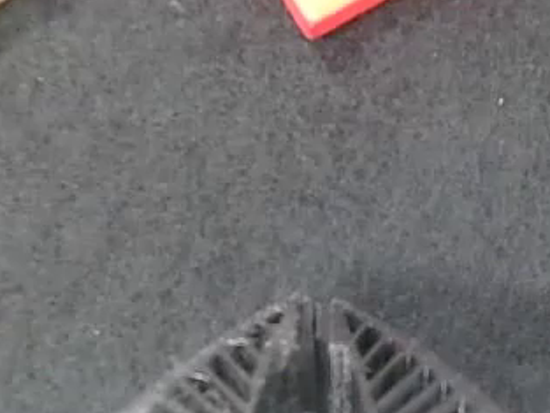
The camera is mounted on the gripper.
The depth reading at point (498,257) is 14 centimeters.
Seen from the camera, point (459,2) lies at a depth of 15 centimeters.
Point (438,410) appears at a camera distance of 10 centimeters.
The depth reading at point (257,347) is 12 centimeters.
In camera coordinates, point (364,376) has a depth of 11 centimeters.
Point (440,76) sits 15 centimeters from the camera.
